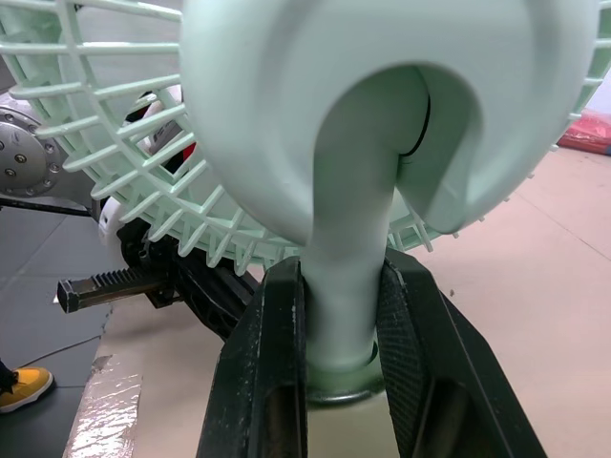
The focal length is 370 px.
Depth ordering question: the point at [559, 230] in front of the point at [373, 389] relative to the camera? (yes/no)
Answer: no
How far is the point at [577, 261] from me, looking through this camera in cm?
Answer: about 30 cm
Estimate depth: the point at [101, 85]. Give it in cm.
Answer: about 8 cm
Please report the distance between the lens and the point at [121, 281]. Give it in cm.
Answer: about 18 cm
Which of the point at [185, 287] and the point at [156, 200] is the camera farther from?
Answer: the point at [185, 287]
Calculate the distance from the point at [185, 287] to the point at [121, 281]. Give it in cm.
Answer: about 3 cm
